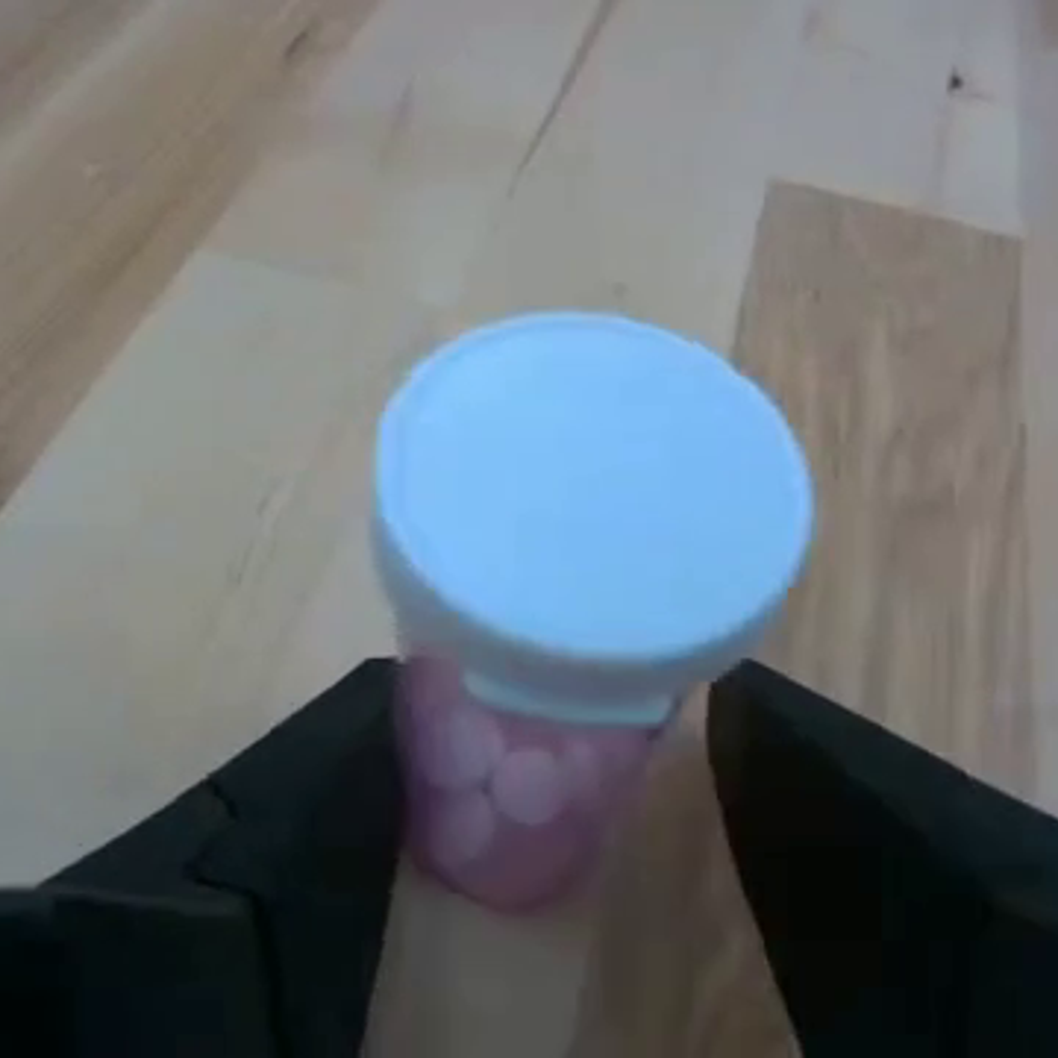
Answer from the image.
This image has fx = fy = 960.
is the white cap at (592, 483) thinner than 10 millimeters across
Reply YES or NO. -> NO
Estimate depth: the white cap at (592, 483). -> 5.7 centimeters
